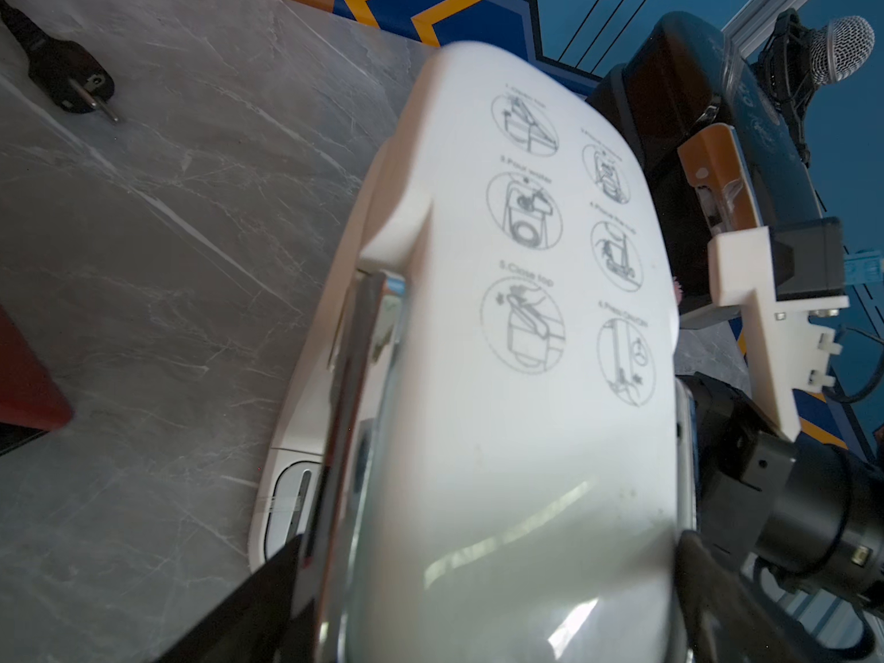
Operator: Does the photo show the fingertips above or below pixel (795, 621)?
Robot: Above.
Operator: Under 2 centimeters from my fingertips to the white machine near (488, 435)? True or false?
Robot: False.
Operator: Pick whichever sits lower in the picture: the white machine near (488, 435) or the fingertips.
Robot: The fingertips.
